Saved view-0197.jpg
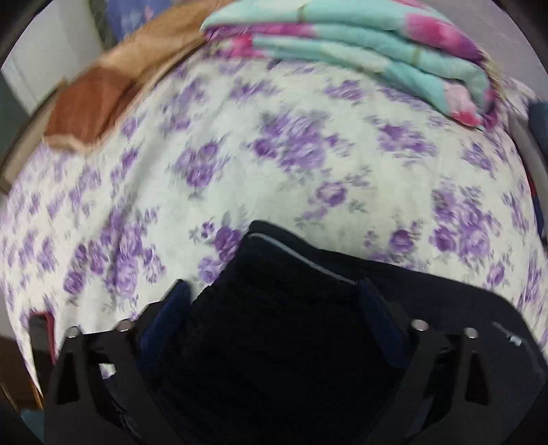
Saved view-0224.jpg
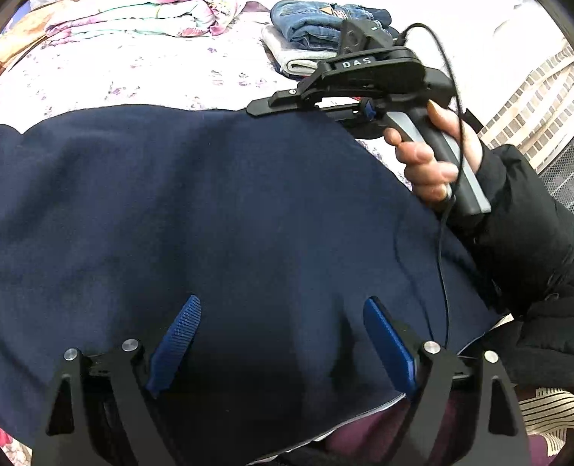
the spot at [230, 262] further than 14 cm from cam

no

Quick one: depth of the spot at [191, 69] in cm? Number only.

21.1

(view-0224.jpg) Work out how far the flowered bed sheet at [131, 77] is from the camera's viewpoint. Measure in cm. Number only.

17.3

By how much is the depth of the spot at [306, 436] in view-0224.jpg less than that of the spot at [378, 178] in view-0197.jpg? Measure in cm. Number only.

4.0

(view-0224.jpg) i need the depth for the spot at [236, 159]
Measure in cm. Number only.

13.2

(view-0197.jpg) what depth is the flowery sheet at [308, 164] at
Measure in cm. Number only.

13.5

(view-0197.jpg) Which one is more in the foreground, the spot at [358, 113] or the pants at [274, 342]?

pants at [274, 342]

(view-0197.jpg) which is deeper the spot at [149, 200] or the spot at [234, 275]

spot at [149, 200]

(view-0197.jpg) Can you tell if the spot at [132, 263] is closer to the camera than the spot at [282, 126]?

yes

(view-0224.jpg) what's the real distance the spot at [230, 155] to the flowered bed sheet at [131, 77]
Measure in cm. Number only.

19.5

